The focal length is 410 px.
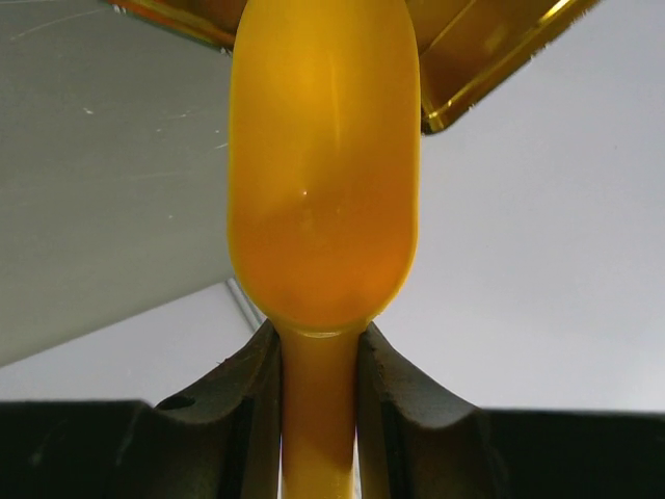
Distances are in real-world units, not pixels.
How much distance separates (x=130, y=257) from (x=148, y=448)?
0.474m

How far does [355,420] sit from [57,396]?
0.633m

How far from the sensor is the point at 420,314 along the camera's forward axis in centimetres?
57.5

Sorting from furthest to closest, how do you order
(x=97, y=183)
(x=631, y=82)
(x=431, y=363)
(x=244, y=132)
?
(x=431, y=363) → (x=631, y=82) → (x=97, y=183) → (x=244, y=132)

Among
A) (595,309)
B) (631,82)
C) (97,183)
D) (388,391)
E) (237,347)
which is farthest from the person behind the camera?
(237,347)

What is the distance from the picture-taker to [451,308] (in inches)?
21.25

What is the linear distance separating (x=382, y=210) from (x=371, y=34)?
0.142ft

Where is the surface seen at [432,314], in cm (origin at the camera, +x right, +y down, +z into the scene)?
(13.9, 8.5, 56.2)

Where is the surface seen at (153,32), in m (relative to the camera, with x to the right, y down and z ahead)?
(-0.098, -0.121, 0.220)

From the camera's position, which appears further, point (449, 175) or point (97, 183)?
point (449, 175)

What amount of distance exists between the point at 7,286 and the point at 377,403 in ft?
1.377

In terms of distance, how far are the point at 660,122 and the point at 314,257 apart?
398 millimetres

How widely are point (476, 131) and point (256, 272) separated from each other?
412 mm

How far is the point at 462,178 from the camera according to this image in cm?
47.7

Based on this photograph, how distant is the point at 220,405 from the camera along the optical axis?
0.069 meters

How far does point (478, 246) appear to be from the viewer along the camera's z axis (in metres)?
0.491

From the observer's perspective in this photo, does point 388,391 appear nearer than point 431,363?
Yes

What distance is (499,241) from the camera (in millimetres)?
472

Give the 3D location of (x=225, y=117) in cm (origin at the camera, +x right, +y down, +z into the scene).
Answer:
(-8.6, -11.0, 32.9)

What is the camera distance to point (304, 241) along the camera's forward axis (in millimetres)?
104

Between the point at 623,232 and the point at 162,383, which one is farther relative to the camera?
the point at 162,383

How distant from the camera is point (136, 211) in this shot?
0.380 meters

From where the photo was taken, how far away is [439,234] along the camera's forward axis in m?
0.519
